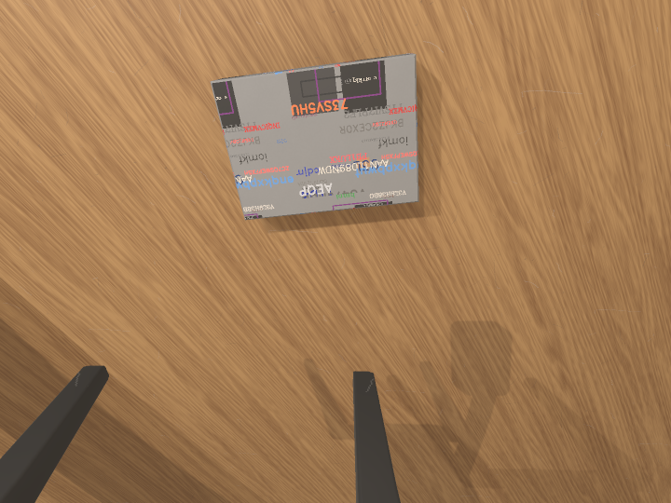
the box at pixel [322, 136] L/R of the jaws	right
the box ahead of fingertips along the tool axis	11.2cm
sideways move to the spot at pixel [64, 264]	14.7cm to the left
the spot at pixel [328, 441] offset from fingertips	2.3cm to the right, 22.1cm down and 11.7cm forward
the spot at pixel [170, 50] offset from gripper (L/R)	5.3cm to the left
